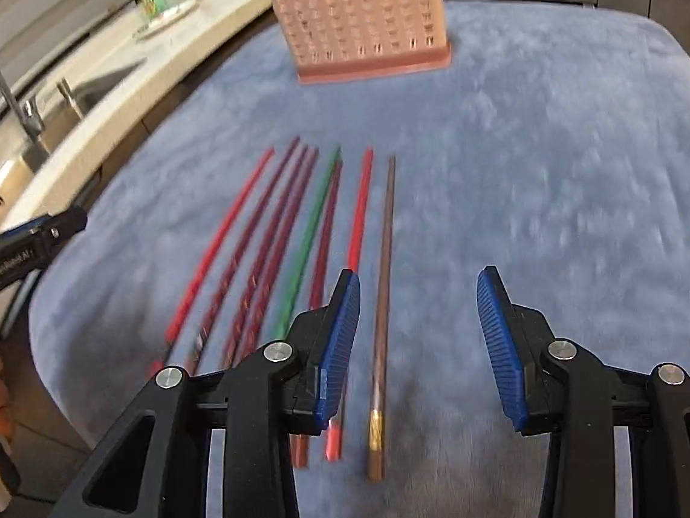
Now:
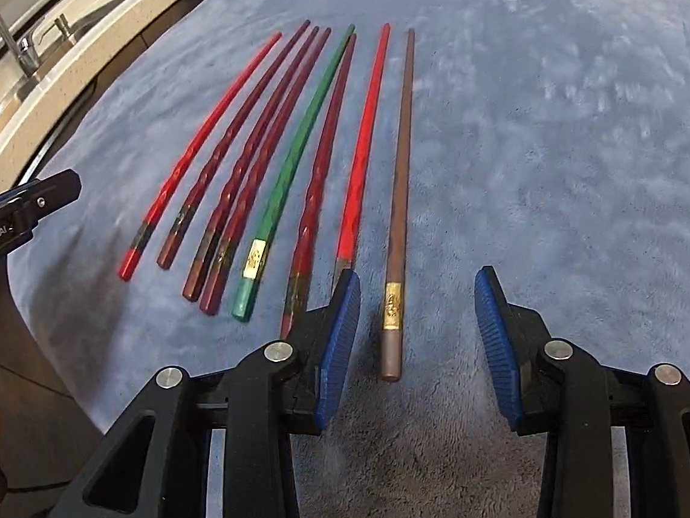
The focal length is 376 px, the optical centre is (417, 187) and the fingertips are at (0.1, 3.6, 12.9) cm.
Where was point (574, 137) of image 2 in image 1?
[533, 277]
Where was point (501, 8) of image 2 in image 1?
[478, 126]
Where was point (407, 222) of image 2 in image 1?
[387, 362]
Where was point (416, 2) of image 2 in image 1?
[398, 118]
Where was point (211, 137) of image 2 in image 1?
[218, 263]
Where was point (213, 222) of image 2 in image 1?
[227, 353]
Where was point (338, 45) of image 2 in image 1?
[325, 173]
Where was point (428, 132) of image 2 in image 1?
[405, 275]
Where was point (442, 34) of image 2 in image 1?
[421, 160]
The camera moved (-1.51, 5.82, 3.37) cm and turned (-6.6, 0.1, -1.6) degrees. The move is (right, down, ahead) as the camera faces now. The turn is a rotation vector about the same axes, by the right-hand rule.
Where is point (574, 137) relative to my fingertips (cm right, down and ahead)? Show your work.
Same point in image 1: (533, 277)
Lens distortion: too large to triangulate
Depth by eye ≈ 18.7 cm
Right of the camera ≈ 8.3 cm
Down from the camera ≈ -2.7 cm
Offset = (right, down, depth) - fingertips = (8.3, -2.7, 18.7) - (0.1, 3.6, 12.9) = (8.2, -6.3, 5.8) cm
Between the fingers? no
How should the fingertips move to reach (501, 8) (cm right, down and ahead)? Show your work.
Same point in image 1: (478, 126)
Lens distortion: too large to triangulate
Depth by eye ≈ 27.9 cm
Right of the camera ≈ 6.9 cm
Down from the camera ≈ -14.7 cm
Offset = (right, down, depth) - fingertips = (6.9, -14.7, 27.9) - (0.1, 3.6, 12.9) = (6.8, -18.3, 15.0) cm
Between the fingers? no
